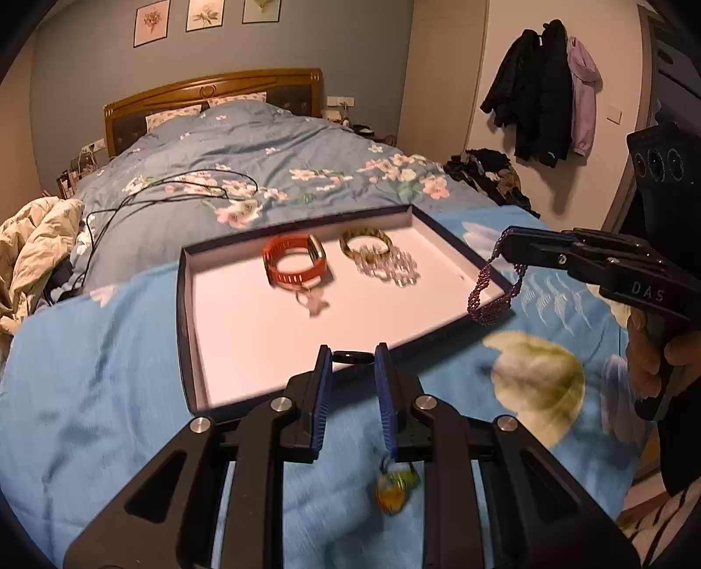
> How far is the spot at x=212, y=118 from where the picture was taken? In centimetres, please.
127.2cm
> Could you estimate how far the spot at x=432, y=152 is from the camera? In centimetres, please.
209.5cm
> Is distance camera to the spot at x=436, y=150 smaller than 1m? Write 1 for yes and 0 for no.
0
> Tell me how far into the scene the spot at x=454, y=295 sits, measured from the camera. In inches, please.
10.6in
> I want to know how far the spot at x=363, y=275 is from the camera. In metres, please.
0.278m
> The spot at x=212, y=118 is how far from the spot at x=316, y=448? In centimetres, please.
182.0cm
